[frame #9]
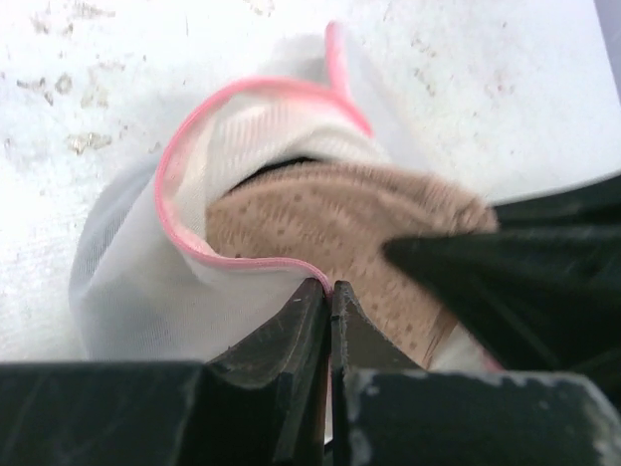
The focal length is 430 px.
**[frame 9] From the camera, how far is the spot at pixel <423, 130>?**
Somewhere near 36.6 centimeters.

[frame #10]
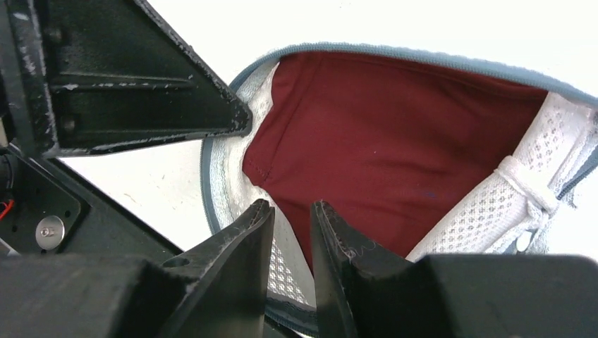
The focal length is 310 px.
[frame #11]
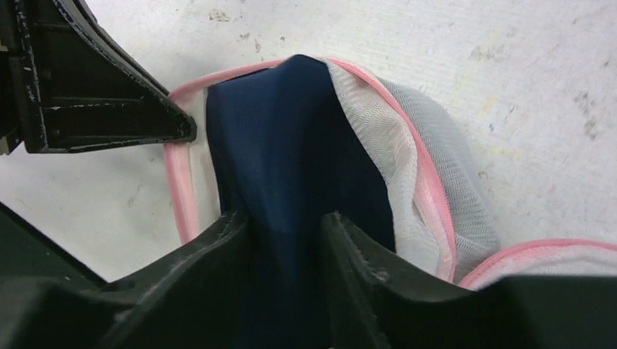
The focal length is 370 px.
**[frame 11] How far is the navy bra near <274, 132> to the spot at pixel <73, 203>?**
Estimated: 22.5 centimeters.

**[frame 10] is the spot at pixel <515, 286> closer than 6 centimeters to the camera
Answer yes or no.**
Yes.

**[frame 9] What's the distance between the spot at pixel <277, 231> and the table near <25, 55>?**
Roughly 17.4 centimeters in a straight line.

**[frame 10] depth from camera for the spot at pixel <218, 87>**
13.4 centimeters from the camera.

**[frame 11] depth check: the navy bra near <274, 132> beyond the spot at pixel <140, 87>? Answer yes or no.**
No.

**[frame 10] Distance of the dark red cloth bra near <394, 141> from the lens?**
About 18.4 centimeters from the camera.

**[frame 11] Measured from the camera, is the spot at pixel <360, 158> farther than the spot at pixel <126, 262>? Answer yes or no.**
No.

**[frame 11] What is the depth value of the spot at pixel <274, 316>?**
Looks like 16.2 centimeters.

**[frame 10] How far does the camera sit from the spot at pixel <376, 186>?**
18.2 centimeters from the camera.

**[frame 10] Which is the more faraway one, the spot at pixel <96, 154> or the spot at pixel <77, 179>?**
The spot at pixel <77, 179> is farther.

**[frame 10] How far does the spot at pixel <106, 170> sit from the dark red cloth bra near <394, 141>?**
About 25.7 centimeters.

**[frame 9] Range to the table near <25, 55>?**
23.4 centimeters, roughly.

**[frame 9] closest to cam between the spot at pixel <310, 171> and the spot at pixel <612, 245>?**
The spot at pixel <612, 245> is closer.

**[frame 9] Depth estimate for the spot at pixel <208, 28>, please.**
Approximately 28.4 centimeters.

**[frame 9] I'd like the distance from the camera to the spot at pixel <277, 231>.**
17.2 centimeters from the camera.

